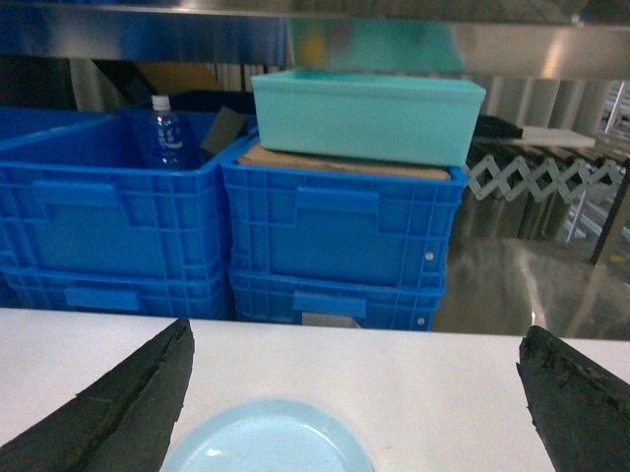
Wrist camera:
**Estimate the distance from the fingertips to the blue tray at pixel 269,439.**
33.2 cm

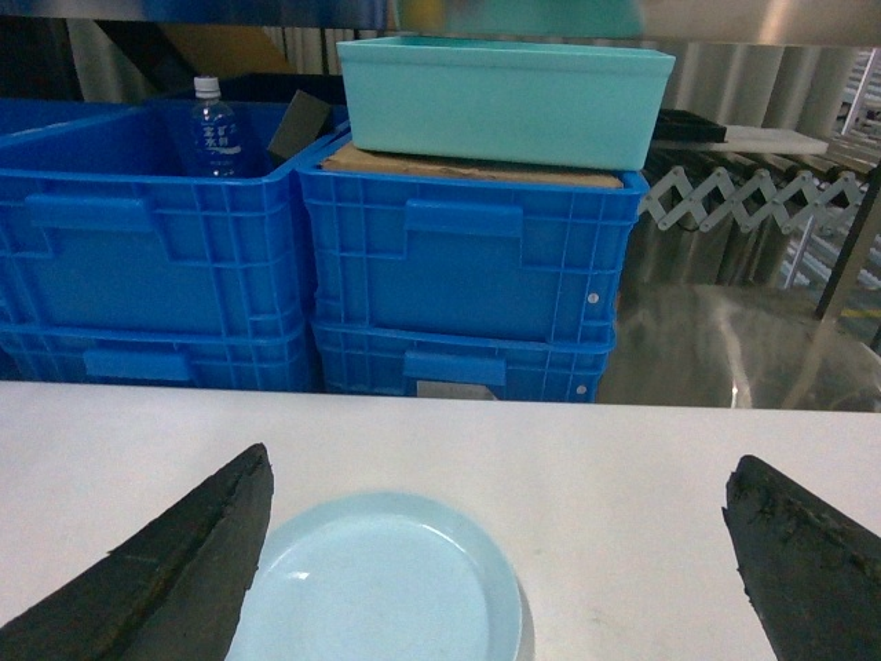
**Estimate the distance from the fingertips to the blue tray at pixel 379,585.**
30.1 cm

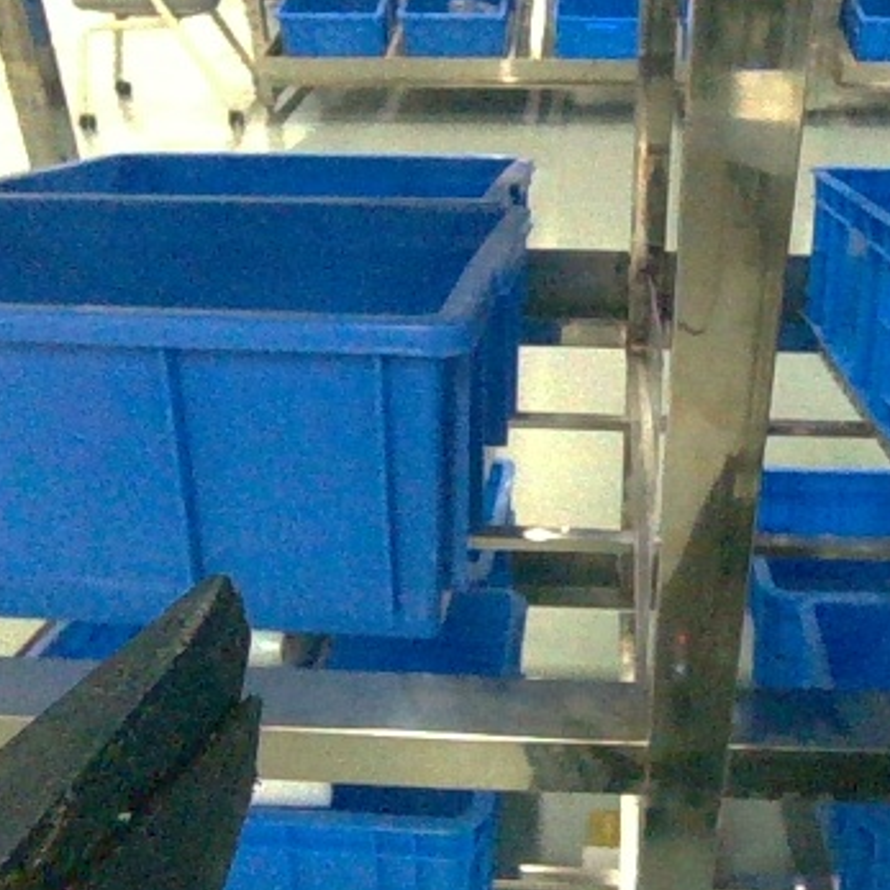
**Estimate the distance from the fingertips to the crate at pixel 137,411.**
44.9 cm

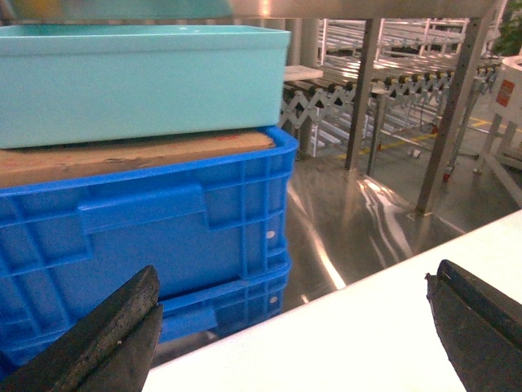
**Estimate the distance from the fingertips to the wooden board at pixel 139,159.**
28.1 cm

